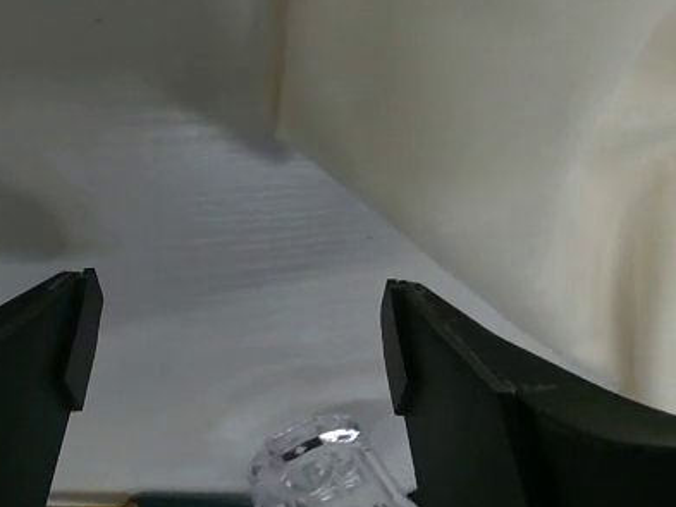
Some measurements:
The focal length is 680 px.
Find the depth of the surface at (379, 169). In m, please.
0.168m
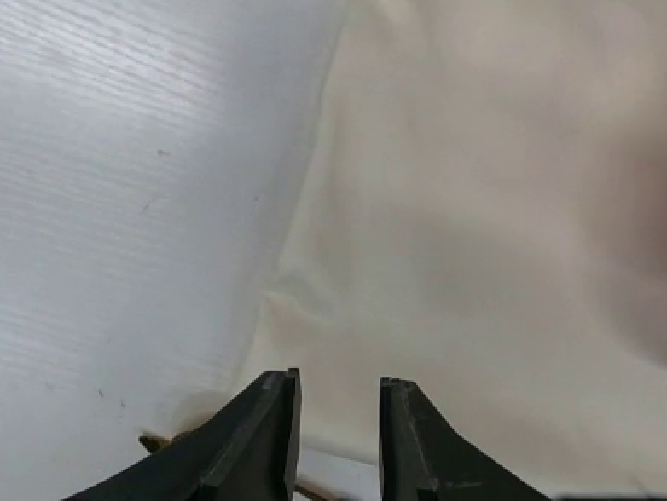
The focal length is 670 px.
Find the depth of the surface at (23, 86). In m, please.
0.300m
